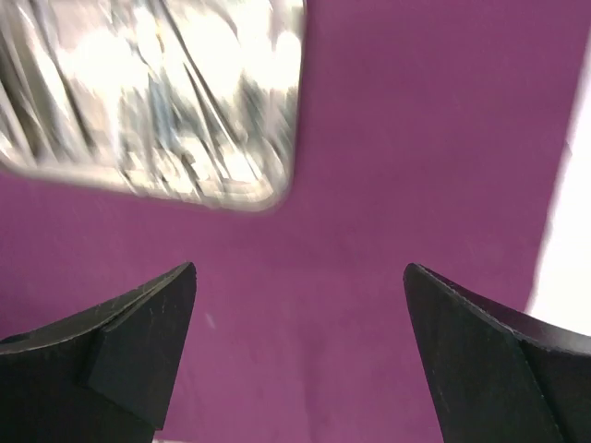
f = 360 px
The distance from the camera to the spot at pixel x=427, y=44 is 21.4 cm.
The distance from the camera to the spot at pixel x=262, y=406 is 37.7 cm.
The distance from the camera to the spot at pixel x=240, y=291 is 31.5 cm.
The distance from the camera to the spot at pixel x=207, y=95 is 24.5 cm.
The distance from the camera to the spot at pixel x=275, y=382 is 35.9 cm.
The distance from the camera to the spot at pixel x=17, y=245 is 33.0 cm.
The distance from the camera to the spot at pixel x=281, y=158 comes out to 25.6 cm.
